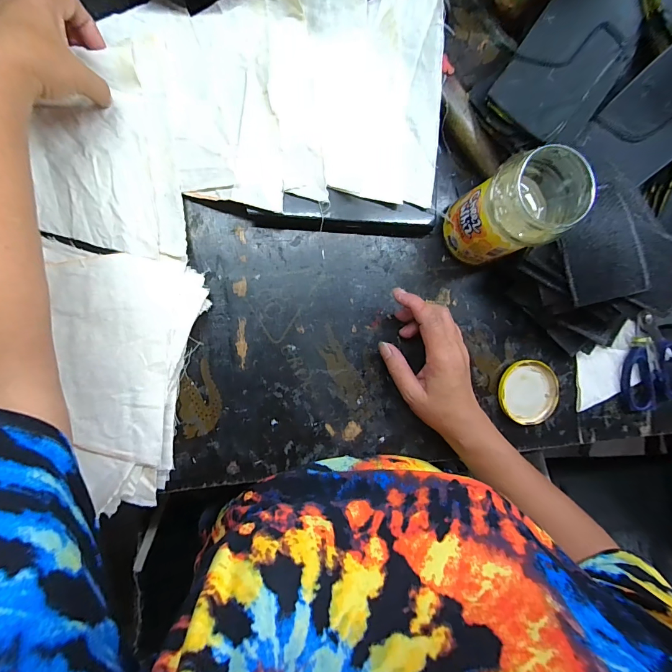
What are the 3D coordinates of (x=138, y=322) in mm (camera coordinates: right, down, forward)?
(-188, -13, 337)

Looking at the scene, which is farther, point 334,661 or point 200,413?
point 200,413

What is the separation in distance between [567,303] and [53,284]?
492 mm

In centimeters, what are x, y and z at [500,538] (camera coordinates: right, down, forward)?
(11.2, 13.8, 24.2)

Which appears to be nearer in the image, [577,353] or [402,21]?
[402,21]

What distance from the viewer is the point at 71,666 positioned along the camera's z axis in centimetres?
13.9

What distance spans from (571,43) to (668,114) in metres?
0.114

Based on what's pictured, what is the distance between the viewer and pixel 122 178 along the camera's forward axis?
0.346 meters

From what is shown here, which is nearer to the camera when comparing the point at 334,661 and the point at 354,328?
the point at 334,661

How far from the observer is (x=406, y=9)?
35.1 cm

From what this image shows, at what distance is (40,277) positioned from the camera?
0.225 metres

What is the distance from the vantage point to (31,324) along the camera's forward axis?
212 mm

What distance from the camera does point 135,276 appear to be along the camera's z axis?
1.120 ft

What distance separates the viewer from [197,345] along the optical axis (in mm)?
362

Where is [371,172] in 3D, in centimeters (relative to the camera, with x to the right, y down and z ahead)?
(3.6, -16.6, 36.2)

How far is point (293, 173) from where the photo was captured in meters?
0.348

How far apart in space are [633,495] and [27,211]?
1067mm

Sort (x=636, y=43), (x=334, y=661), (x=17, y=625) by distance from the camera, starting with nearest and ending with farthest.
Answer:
(x=17, y=625) → (x=334, y=661) → (x=636, y=43)

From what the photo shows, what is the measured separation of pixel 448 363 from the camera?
1.094 ft

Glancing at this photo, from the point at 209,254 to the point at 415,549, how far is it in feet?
1.046

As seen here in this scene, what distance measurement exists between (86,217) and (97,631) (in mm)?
336

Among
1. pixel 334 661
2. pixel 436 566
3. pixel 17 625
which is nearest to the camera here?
pixel 17 625

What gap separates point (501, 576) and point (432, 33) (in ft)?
1.523
